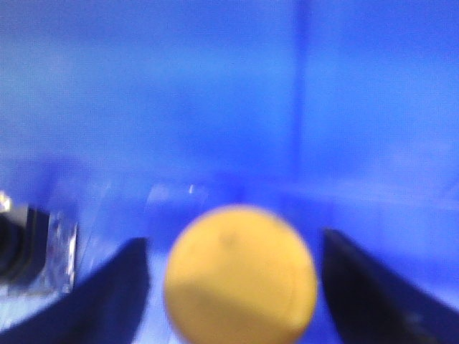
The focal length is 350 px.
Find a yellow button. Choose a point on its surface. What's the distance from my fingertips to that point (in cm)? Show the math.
Where the fingertips would meet: pixel (236, 260), depth ≈ 11.7 cm
Yellow button: pixel (241, 279), depth ≈ 8.6 cm
Forward = object depth - fingertip depth = 8.6 - 11.7 = -3.1 cm
Right of the fingertips ≈ 0.0 cm
Down from the fingertips ≈ -0.4 cm
Total distance = sqrt(forward^2 + right^2 + down^2) = sqrt((-3.1)^2 + 0.0^2 + (-0.4)^2) = 3.1 cm
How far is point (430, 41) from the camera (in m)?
0.089
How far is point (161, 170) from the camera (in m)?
0.191
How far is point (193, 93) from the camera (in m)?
0.126
